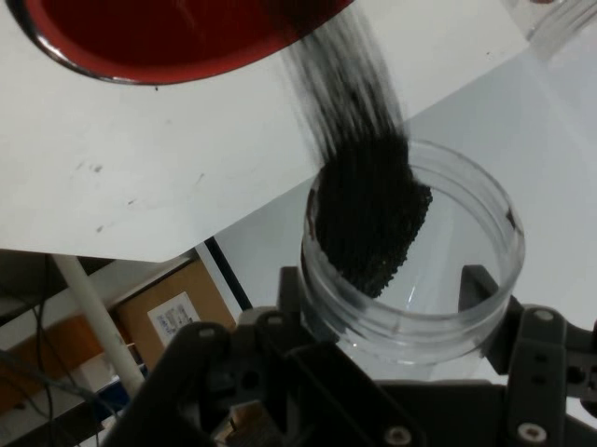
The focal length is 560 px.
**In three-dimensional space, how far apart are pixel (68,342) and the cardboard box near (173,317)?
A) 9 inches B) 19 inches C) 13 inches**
A

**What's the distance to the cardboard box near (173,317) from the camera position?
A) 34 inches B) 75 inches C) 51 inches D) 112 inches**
C

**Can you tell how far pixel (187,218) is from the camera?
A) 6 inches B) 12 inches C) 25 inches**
C

